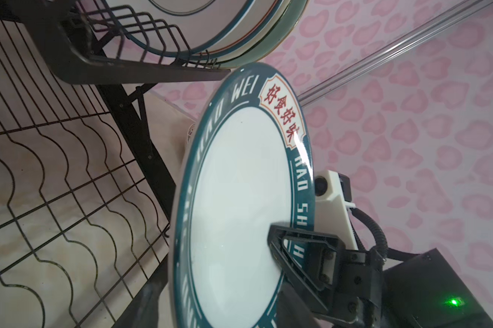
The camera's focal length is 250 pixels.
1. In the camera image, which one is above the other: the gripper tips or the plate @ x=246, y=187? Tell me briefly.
In the camera image, the plate @ x=246, y=187 is above the gripper tips.
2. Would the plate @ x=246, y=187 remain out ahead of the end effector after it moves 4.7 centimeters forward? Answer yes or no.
Yes
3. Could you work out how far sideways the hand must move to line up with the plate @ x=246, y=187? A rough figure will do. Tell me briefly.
That's 2 centimeters right.
